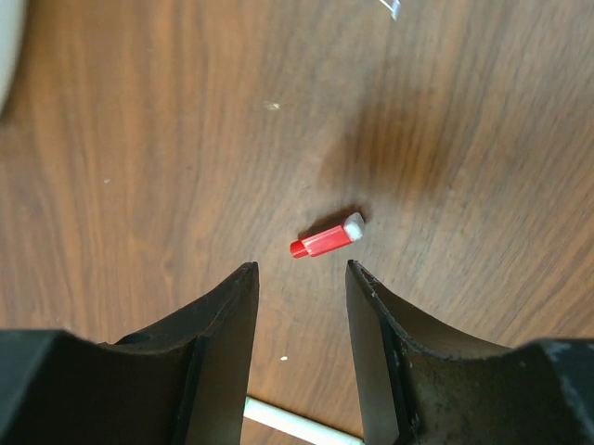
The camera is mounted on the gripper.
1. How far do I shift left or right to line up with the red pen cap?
1.2 cm to the right
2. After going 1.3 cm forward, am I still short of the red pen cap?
yep
